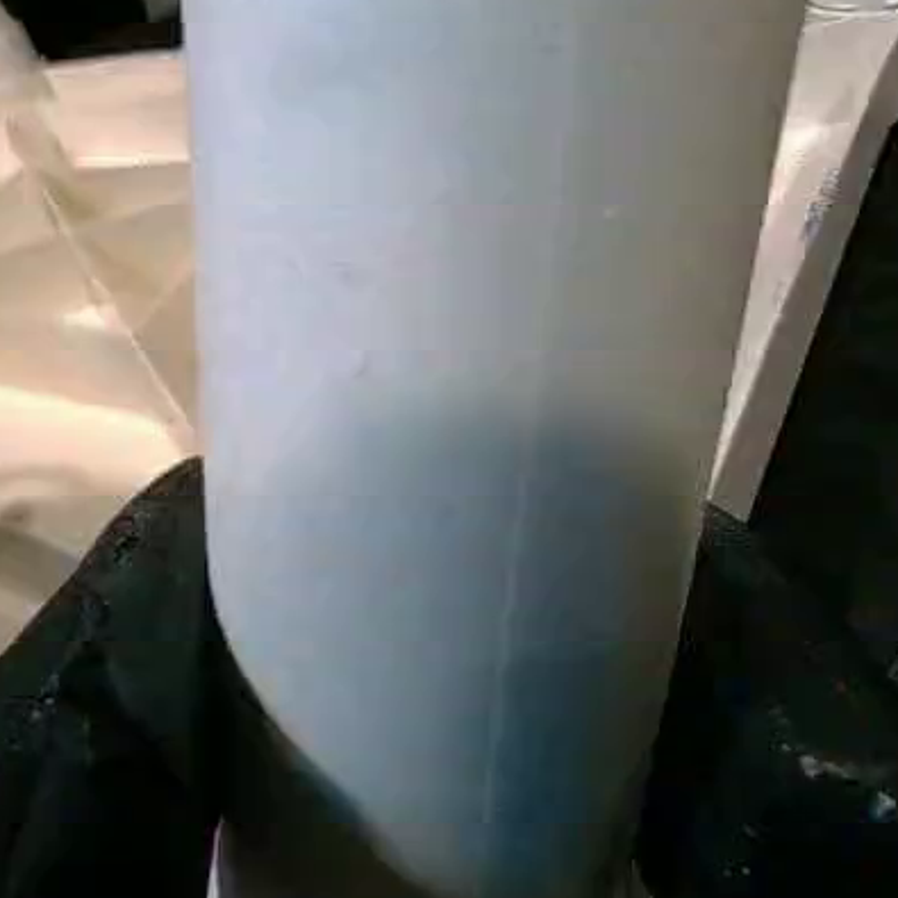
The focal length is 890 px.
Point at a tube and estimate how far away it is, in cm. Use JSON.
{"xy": [489, 98], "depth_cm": 5.0}
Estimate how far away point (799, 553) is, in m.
0.21
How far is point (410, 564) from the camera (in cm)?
6.2
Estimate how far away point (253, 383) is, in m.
0.06
